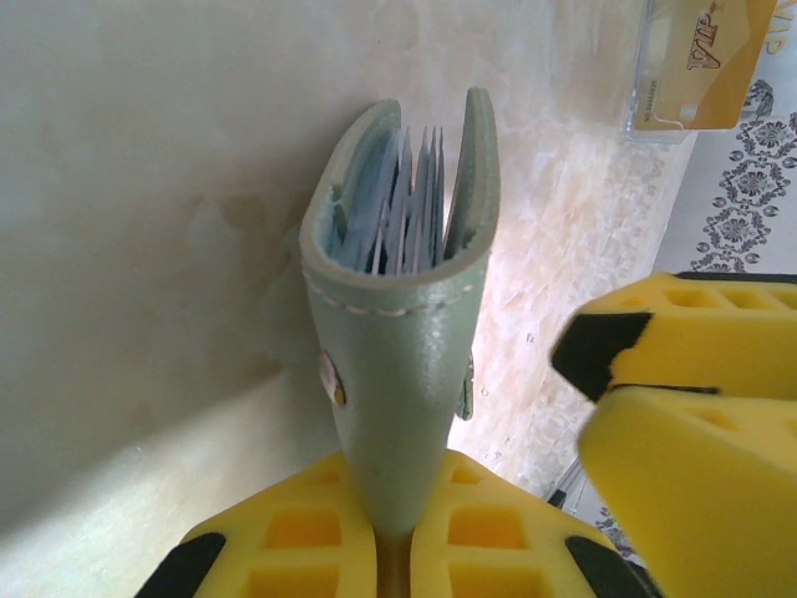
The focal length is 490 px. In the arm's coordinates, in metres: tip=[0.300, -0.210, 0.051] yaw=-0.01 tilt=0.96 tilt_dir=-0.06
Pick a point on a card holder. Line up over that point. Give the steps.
Card holder: pixel (396, 329)
Where the gripper would land: (264, 408)
Error right in the image ≈ -0.017 m, after correcting for the viewing angle (in raw pixels, the point is right of the landing spot)
Error up in the image ≈ 0.047 m
Image right, in the arm's axes = (cos(yaw), sin(yaw)) = (cos(-0.01), sin(-0.01)) = (1.000, -0.010)
Image up, in the arm's axes = (-sin(yaw), cos(yaw)) = (0.010, 1.000)
Move = error right * image right + error up * image up = -0.017 * (1.000, -0.010) + 0.047 * (0.010, 1.000) = (-0.017, 0.047) m
Target = tip + move = (0.300, -0.210) + (-0.017, 0.047) = (0.283, -0.163) m
Distance to move = sqrt((-0.017)^2 + 0.047^2) = 0.050 m
Lined up already (within 0.02 m)? 0.050 >= 0.02, so no
